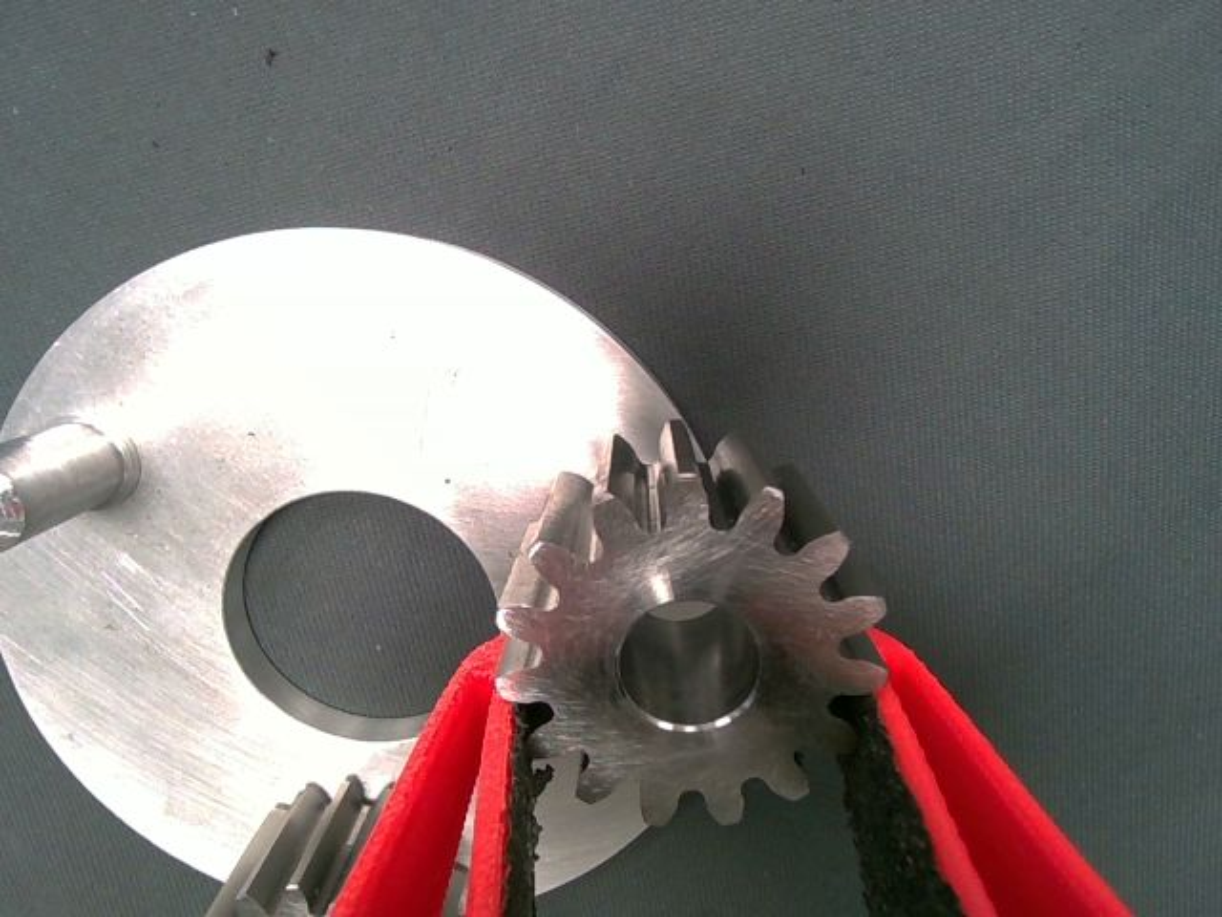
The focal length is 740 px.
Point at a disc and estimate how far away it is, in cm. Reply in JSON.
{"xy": [287, 383], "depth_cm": 12.1}
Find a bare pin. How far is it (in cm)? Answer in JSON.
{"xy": [58, 476], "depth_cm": 11.0}
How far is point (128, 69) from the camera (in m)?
0.115
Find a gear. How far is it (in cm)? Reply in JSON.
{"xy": [631, 591], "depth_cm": 7.3}
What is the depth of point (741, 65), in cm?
11.4
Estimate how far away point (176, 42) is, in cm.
11.4
